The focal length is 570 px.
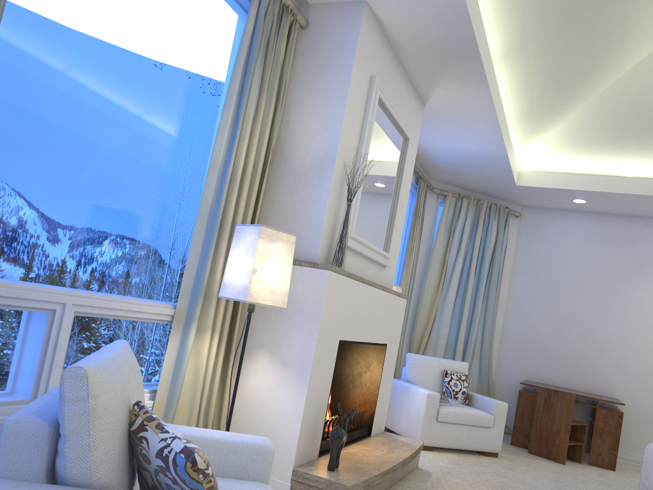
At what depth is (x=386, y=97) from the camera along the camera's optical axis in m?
3.31

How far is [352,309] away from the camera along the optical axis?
3.02 meters

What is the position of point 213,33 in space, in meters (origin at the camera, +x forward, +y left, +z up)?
(2.60, 0.51, 0.95)

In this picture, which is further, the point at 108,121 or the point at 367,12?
the point at 367,12

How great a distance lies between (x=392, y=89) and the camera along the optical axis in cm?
348

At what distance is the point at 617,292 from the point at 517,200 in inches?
55.2

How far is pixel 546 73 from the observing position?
14.0 feet

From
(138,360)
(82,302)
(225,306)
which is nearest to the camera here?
(82,302)

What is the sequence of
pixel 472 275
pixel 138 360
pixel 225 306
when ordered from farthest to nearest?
pixel 472 275
pixel 225 306
pixel 138 360

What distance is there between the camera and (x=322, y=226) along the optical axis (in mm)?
2807

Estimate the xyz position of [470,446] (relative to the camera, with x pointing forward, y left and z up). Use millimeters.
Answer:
(4458, -1153, -1613)

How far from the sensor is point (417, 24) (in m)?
3.08

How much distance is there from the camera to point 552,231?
6233 millimetres

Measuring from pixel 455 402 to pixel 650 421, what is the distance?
2420 millimetres

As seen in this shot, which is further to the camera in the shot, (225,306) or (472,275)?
(472,275)

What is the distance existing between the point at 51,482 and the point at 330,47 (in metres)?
2.43

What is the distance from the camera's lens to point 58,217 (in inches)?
76.3

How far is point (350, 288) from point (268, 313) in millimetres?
465

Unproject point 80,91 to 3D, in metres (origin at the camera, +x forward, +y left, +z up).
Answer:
(1.97, 0.84, 0.52)

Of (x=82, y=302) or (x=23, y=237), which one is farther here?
(x=82, y=302)

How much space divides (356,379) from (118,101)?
235 centimetres

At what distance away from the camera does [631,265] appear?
5.87 metres

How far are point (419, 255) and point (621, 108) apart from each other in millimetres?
2255
